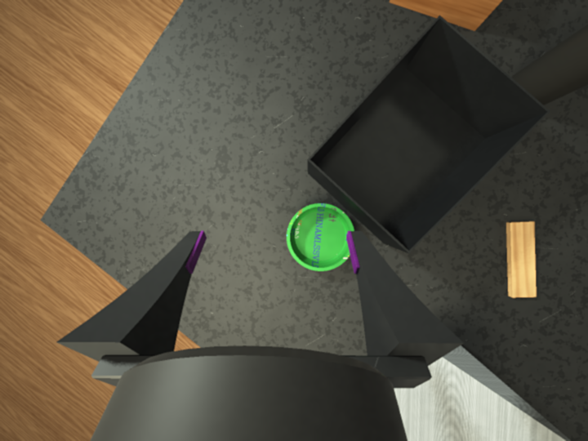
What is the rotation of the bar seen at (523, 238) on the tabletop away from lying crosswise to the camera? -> 87°
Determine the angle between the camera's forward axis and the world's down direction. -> 4°
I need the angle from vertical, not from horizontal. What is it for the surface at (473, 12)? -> 0°
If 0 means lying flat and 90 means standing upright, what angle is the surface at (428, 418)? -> 70°
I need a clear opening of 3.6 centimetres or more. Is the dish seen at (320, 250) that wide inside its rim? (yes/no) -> yes
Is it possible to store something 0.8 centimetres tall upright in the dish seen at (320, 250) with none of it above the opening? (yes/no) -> yes
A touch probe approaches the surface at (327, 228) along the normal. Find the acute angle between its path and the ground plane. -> 90°
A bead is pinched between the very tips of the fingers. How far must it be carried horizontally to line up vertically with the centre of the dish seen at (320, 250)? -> 3.3 centimetres
